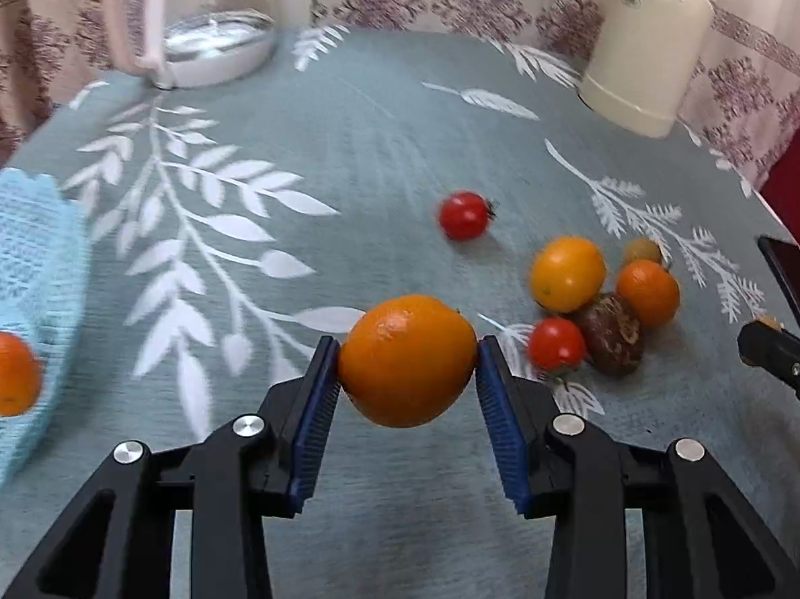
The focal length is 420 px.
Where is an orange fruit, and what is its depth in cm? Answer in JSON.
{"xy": [407, 357], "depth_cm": 10.5}
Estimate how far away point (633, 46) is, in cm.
35.7
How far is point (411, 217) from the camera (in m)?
0.251
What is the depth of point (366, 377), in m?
0.106
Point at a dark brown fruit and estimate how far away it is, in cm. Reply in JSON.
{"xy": [609, 324], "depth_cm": 17.8}
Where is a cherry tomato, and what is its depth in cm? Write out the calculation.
Location: (467, 215)
Edge pixels: (452, 240), (475, 193)
Size in the image = √((475 - 452)² + (240 - 193)²) = 52 px
Actual size ≈ 3.0 cm
Distance = focal length · actual size / size in the image = 420 · 3.0 / 52 = 24.2 cm
